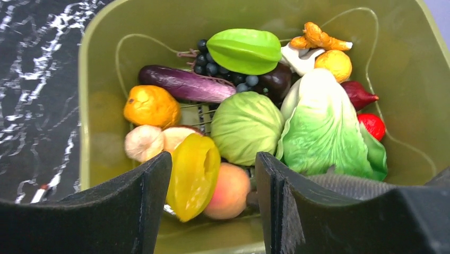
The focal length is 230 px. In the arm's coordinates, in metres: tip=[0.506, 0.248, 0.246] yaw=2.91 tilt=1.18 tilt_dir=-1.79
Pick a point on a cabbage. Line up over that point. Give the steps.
Cabbage: at (322, 142)
Going straight down, the gripper lands at: (216, 174)
Offset right in the picture ≈ 0.126 m
Offset up in the picture ≈ 0.037 m
Picture right, in the arm's axes = (cos(yaw), sin(yaw)) = (cos(2.91), sin(2.91)) = (-0.973, 0.230)
Picture up, in the arm's axes = (-sin(yaw), cos(yaw)) = (-0.230, -0.973)
Move = offset right × picture right + offset up × picture up = 0.126 × (-0.973, 0.230) + 0.037 × (-0.230, -0.973) = (-0.131, -0.007) m
New position = tip + move = (0.506, 0.248) + (-0.131, -0.007) = (0.375, 0.241) m
Distance to move = √((-0.131)² + (-0.007)²) = 0.131 m
Lined up before the move (within 0.02 m)? 0.131 ≥ 0.02, so no
